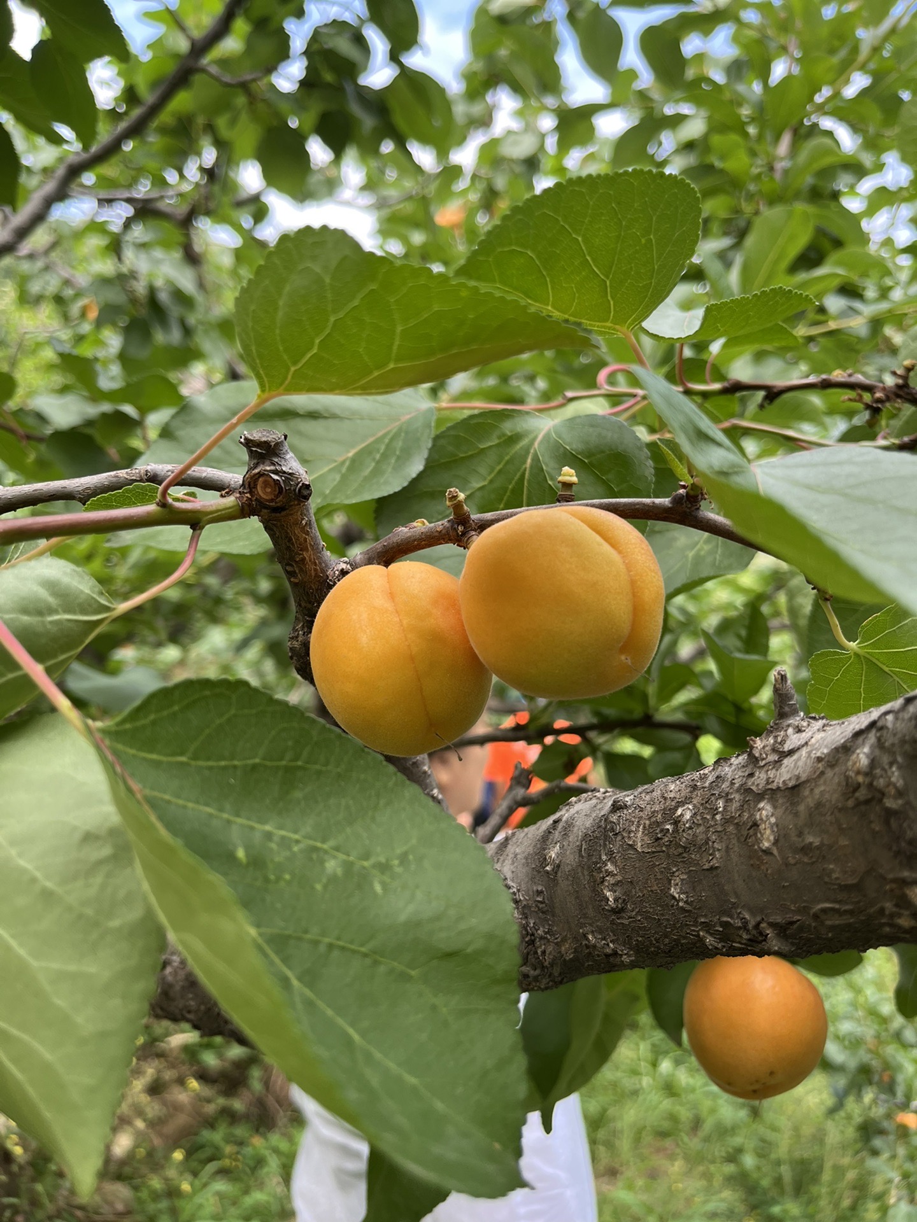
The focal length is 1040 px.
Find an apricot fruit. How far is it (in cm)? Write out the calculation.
Location: (564, 603)
Opposite edges: (463, 573), (659, 629)
Size in pixels = √((659 − 463)² + (629 − 573)²) = 204 px
Real size ≈ 4.1 cm
Distance from the camera = focal length × real size / size in pixels = 1040 × 4.1 / 204 = 20.9 cm
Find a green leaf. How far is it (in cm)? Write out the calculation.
Location: (333, 923)
Opposite edges: (160, 692), (516, 1183)
Size in pixels = √((516 − 160)² + (1183 − 692)²) = 606 px
Real size ≈ 10.4 cm
Distance from the camera = focal length × real size / size in pixels = 1040 × 10.4 / 606 = 17.8 cm
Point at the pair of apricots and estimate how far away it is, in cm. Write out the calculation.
Location: (487, 627)
Opposite edges: (316, 686), (658, 571)
Size in pixels = √((658 − 316)² + (686 − 571)²) = 361 px
Real size ≈ 7.4 cm
Distance from the camera = focal length × real size / size in pixels = 1040 × 7.4 / 361 = 21.3 cm
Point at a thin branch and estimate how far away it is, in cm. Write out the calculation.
Location: (614, 506)
Opposite edges: (346, 565), (761, 547)
Size in pixels = √((761 − 346)² + (565 − 547)²) = 415 px
Real size ≈ 9.3 cm
Distance from the camera = focal length × real size / size in pixels = 1040 × 9.3 / 415 = 23.3 cm
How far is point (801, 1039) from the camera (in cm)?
27.9
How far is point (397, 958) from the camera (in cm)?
17.7
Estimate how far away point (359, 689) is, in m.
0.214
